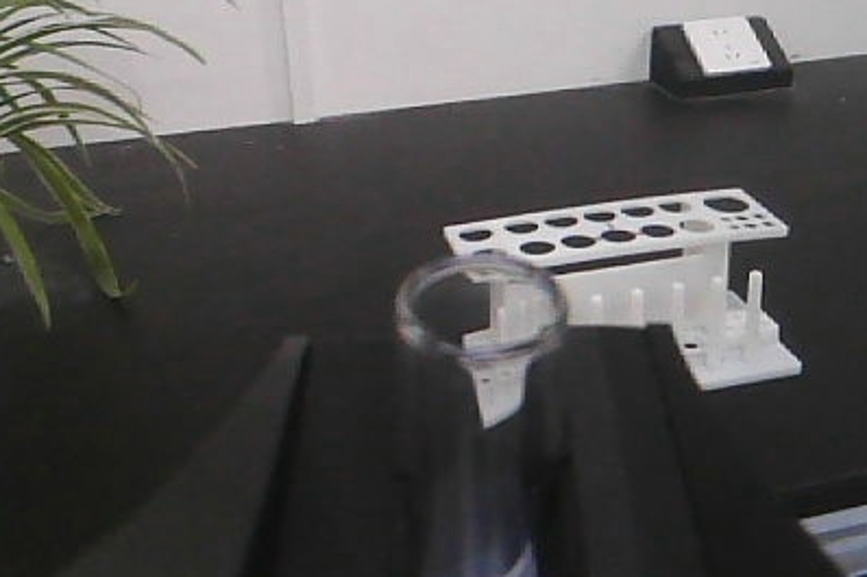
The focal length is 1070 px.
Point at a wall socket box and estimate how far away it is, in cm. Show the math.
Pixel: (726, 55)
Edges: (650, 65), (780, 49)
Span in the image = √((780 − 650)² + (65 − 49)²) = 131 px
True span ≈ 15.6 cm
Distance from the camera = focal length × true span / span in the image = 1070 × 15.6 / 131 = 127.4 cm
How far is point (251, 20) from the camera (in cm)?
118.5
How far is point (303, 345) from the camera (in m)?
0.112
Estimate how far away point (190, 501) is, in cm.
8.4
